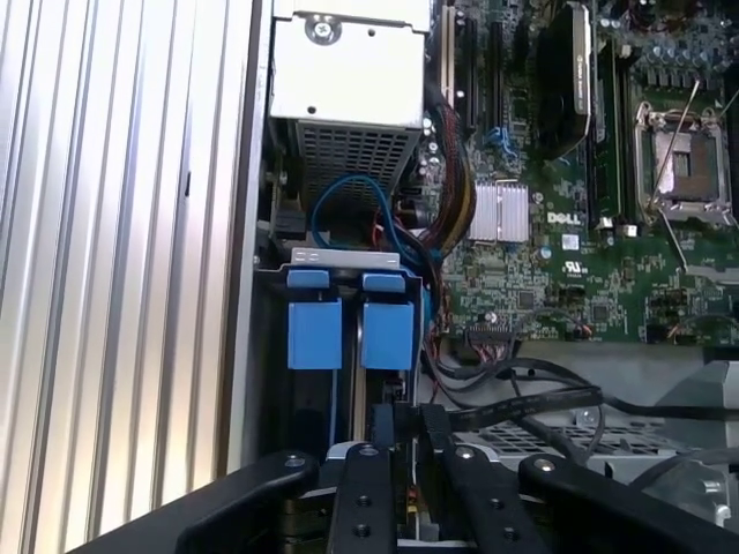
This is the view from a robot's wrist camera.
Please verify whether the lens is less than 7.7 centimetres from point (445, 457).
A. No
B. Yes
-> A.
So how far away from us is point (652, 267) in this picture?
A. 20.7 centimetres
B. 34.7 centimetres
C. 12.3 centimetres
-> B.
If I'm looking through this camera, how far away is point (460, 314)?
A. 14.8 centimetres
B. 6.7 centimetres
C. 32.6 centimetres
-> C.
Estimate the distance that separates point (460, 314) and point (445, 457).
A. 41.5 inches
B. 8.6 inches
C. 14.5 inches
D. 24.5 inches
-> B.
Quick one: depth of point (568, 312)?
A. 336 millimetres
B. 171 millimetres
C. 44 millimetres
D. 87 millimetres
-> A.
